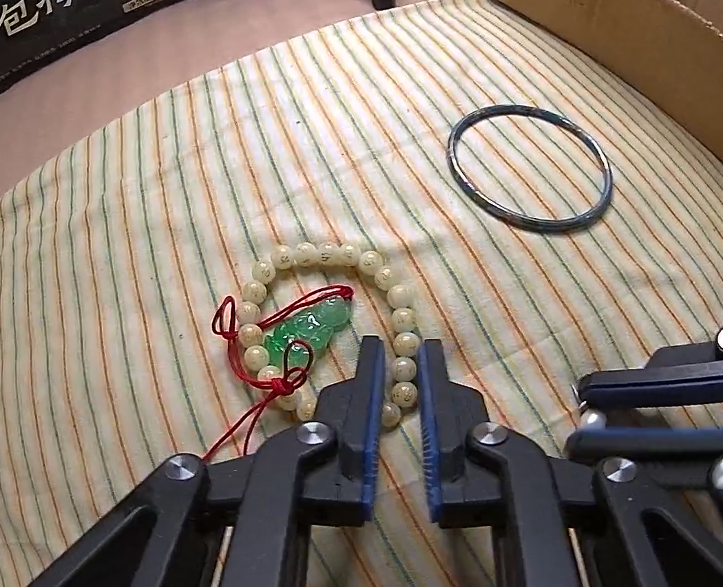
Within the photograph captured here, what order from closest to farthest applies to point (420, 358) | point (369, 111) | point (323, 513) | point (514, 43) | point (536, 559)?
point (536, 559) < point (323, 513) < point (420, 358) < point (369, 111) < point (514, 43)

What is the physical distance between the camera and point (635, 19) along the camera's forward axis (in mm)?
143

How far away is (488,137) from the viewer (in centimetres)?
16.4

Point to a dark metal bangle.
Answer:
(529, 173)

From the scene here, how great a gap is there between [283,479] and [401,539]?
0.053 metres

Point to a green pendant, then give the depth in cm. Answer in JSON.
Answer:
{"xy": [310, 329], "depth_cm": 12.9}

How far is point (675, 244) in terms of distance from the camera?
0.445ft

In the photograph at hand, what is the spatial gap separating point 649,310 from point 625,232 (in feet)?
0.108

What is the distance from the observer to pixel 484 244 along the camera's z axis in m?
0.139

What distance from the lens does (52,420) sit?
4.53 inches

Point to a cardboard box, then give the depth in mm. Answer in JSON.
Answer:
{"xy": [672, 16], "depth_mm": 123}

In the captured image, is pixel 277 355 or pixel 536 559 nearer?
pixel 536 559

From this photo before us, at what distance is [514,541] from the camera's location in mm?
56

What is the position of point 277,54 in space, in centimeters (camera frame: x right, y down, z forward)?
(-4.6, -12.2, 19.3)

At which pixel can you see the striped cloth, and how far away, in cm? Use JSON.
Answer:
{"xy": [87, 257], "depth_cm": 14.3}

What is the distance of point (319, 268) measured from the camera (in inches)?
5.48

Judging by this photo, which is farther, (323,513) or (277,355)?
(277,355)

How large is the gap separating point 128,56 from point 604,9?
28.7 cm

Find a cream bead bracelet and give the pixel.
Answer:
(328, 257)

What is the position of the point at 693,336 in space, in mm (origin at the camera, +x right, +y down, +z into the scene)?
(119, 20, 119)

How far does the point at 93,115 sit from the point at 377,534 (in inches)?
9.32

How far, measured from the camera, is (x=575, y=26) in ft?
0.593
